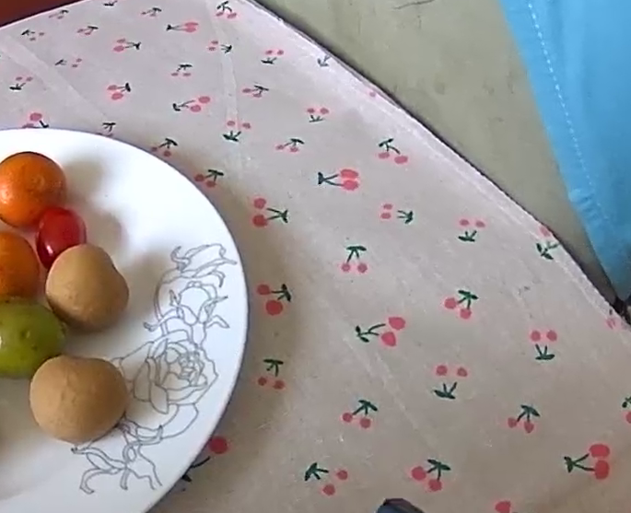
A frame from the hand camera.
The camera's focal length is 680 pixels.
Depth estimate for the spot at (15, 256), please. I need it in cm.
21.9cm
Ranking the spot at (248, 443) and the spot at (622, 240) by distance from the camera, which comes out farther?
the spot at (622, 240)
Is the spot at (410, 36) further away from the camera than the spot at (430, 496)? Yes or no?
yes
Camera distance of the spot at (222, 373) (cm)?
20.8cm
